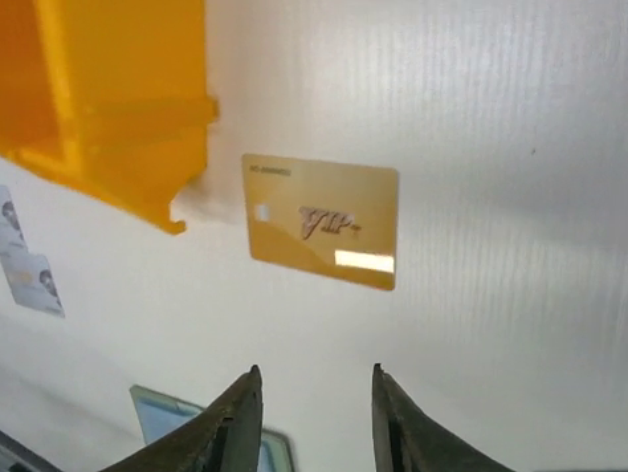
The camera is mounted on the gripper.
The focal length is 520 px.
With the gripper opened to 3.9 in, will the tan-gold credit card @ <323, 218> fit between the fingers? Format: JSON

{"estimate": true}

How far does the camera sit from the tan-gold credit card @ <323, 218>, in inches? Format: JSON

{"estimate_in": 9.4}

